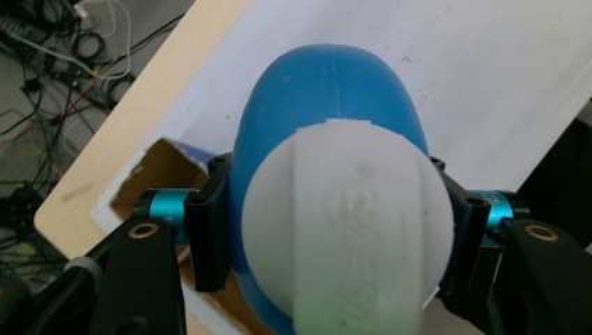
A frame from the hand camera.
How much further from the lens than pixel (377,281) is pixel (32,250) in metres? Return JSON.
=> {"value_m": 1.15}
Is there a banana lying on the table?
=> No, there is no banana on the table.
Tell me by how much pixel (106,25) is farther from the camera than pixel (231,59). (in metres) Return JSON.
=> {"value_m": 0.85}
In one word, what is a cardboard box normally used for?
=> Storage
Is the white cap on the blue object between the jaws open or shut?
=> It is shut
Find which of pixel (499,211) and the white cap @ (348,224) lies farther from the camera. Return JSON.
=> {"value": "pixel (499,211)"}
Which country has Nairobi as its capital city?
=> Nairobi is the capital city of Kenya.
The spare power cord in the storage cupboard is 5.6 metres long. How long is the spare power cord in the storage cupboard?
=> The spare power cord is 5.6 metres long.
